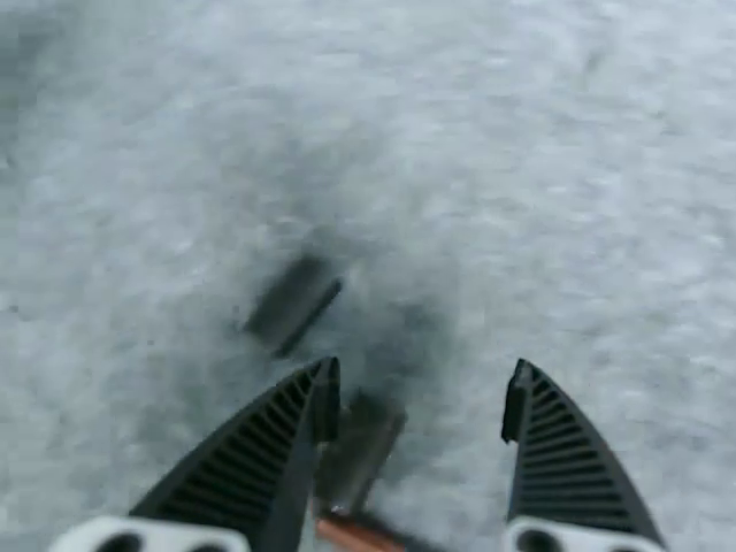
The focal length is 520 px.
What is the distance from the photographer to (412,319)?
0.17m

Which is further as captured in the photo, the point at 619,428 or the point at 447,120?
the point at 447,120

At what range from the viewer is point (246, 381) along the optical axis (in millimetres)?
172

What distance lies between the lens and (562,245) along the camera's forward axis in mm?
179

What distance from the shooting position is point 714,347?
162mm

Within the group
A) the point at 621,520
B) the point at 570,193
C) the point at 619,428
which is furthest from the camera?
the point at 570,193

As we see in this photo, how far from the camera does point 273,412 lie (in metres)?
0.10

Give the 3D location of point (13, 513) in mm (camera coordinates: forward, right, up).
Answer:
(163, -117, -75)

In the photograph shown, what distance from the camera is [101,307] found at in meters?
0.19

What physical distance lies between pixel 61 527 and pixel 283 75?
0.600 feet

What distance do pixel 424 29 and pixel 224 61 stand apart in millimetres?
87

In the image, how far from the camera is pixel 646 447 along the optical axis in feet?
0.50

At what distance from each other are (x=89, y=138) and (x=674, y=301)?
0.23 meters

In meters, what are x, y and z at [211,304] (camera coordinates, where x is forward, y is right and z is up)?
(0.183, -0.060, -0.010)

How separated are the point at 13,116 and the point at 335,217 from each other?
0.503 feet

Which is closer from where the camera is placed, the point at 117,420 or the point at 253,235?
the point at 117,420

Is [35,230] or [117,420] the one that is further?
[35,230]

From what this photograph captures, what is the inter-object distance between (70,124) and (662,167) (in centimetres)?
23.6

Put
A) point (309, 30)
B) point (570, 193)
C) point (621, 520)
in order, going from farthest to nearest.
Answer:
point (309, 30) > point (570, 193) > point (621, 520)

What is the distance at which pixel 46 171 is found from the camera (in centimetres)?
21.1

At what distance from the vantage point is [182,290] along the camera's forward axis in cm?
18.6

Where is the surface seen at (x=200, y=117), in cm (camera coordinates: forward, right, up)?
(21.4, -7.4, 6.5)

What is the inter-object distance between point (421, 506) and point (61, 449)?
4.64 inches
